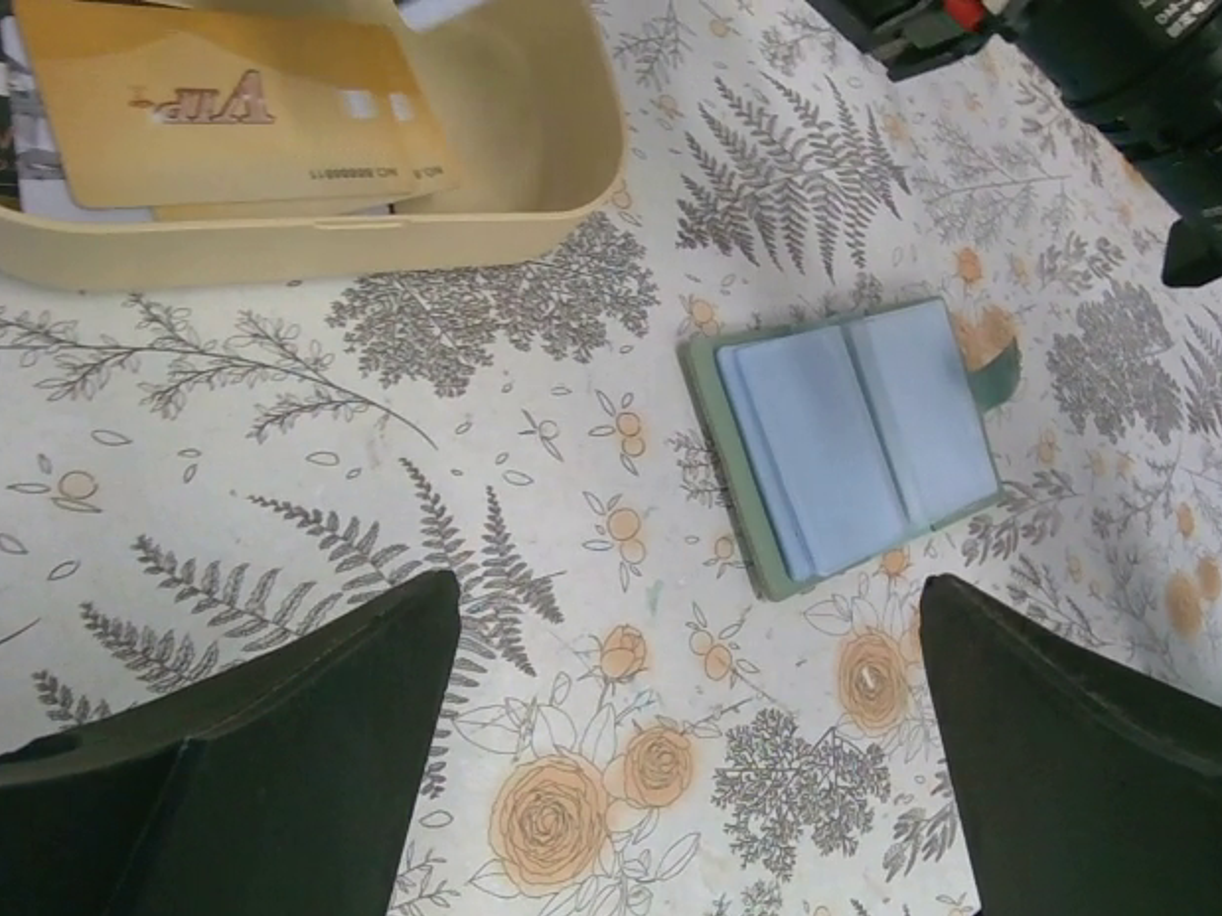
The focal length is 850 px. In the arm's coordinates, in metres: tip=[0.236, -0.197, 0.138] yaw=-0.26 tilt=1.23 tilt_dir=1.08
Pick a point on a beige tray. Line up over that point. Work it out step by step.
Beige tray: pixel (510, 64)
Spot straight below the gripper: (454, 647)
Error right in the picture ≈ -0.002 m
Error up in the picture ≈ 0.203 m
Picture right, in the arm's axes = (cos(yaw), sin(yaw)) = (cos(-0.26), sin(-0.26)) = (0.966, -0.257)
Picture up, in the arm's axes = (-sin(yaw), cos(yaw)) = (0.257, 0.966)
Move = error right × picture right + error up × picture up = -0.002 × (0.966, -0.257) + 0.203 × (0.257, 0.966) = (0.050, 0.197) m
Goal = tip + move = (0.236, -0.197) + (0.050, 0.197) = (0.286, 0.000) m
Length of the move = √(0.050² + 0.197²) = 0.203 m
Lined up already (within 0.02 m)? 0.203 ≥ 0.02, so no
